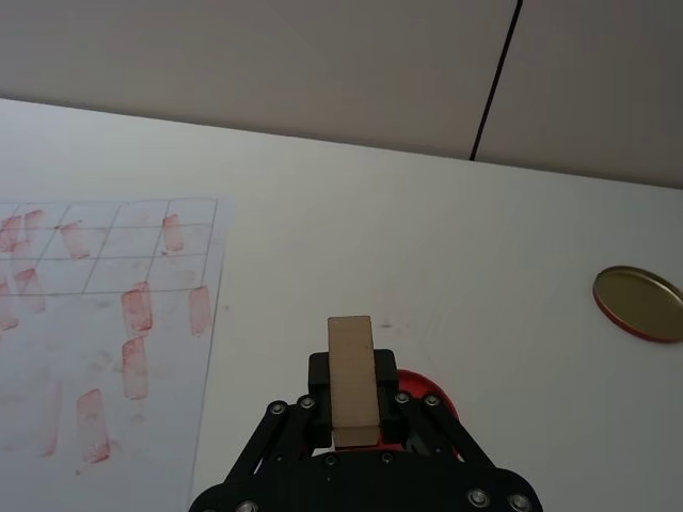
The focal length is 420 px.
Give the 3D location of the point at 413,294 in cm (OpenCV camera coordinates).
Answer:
(4.9, 2.7, 29.0)

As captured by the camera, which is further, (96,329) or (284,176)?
(284,176)

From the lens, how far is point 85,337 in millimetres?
258

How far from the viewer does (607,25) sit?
301 mm

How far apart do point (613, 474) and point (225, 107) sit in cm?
40.9

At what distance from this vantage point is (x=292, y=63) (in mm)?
365

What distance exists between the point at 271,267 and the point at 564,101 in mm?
273

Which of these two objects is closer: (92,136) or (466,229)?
(466,229)

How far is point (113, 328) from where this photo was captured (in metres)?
0.264

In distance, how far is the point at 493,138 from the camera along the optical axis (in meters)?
0.376

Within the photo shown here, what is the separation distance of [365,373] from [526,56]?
29.3 cm

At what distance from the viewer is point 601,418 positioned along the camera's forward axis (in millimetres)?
240

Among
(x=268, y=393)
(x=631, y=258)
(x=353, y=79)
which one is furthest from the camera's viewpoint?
(x=353, y=79)

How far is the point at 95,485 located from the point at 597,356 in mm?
296

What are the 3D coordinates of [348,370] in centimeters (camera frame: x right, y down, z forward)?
(0.3, 4.4, 16.2)

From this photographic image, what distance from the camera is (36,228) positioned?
0.309 m

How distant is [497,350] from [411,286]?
0.229ft

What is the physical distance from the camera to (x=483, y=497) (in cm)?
10.0

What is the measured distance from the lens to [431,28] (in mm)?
325

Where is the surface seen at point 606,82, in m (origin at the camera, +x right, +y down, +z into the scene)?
(0.208, -0.137, 0.328)

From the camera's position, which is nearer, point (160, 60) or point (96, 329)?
point (96, 329)

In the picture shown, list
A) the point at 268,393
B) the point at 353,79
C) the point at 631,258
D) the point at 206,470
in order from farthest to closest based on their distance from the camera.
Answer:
the point at 353,79, the point at 631,258, the point at 268,393, the point at 206,470

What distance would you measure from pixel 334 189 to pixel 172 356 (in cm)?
18.3
